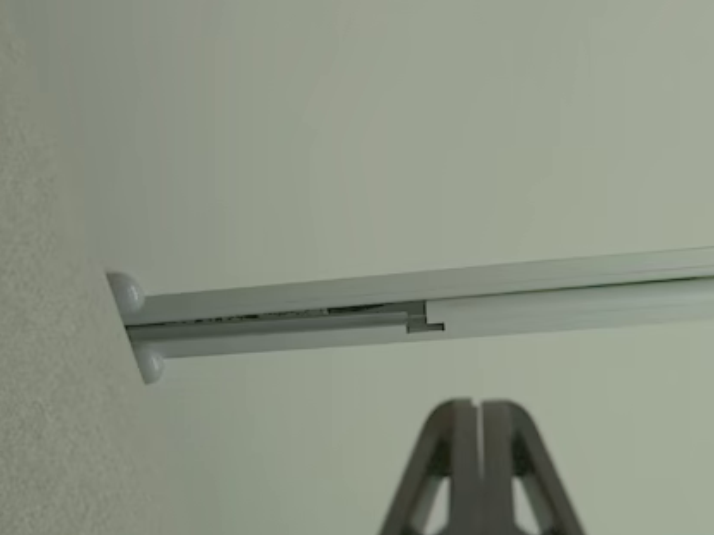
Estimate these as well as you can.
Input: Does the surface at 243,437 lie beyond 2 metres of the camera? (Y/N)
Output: N
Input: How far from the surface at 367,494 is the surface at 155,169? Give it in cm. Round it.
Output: approx. 37 centimetres
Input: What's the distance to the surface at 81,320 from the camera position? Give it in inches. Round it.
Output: approx. 15 inches
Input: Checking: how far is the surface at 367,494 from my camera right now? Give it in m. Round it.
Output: approx. 0.85 metres
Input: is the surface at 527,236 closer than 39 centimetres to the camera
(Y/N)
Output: N
